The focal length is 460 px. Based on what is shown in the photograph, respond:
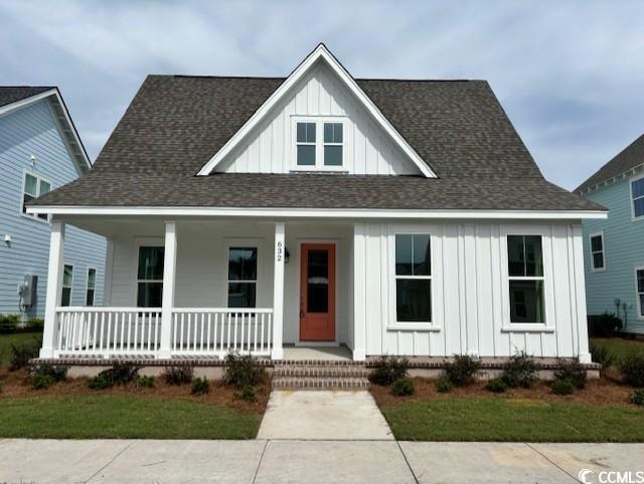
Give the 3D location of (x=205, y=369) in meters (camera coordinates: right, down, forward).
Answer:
(-2.20, 2.42, 8.80)

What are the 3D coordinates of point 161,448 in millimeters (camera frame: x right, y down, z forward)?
(-1900, 2442, 5492)

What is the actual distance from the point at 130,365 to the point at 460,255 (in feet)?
22.3

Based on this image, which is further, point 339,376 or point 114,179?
point 114,179

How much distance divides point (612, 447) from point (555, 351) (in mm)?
3867

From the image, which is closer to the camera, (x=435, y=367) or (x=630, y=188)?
(x=435, y=367)

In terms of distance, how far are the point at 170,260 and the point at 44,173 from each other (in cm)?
1193

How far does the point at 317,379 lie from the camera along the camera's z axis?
27.8 ft

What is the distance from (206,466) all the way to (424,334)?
561 centimetres

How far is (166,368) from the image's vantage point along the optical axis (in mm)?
8734

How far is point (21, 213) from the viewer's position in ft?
54.0

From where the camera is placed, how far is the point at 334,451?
5.46 meters

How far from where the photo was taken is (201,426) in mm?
6246

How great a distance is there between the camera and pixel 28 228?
16.9m

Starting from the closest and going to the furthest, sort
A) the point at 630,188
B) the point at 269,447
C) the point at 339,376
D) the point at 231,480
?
the point at 231,480 → the point at 269,447 → the point at 339,376 → the point at 630,188

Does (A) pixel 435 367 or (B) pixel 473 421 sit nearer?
(B) pixel 473 421

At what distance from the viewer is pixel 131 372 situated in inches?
333

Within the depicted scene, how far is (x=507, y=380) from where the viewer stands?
27.8 feet

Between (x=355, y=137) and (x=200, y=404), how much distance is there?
701 cm

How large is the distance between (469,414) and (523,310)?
11.4ft

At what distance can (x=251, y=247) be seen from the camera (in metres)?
11.6

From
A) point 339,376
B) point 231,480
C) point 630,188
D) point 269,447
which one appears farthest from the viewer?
point 630,188

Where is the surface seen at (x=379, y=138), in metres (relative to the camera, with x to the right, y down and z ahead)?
(1.40, -2.51, 11.24)
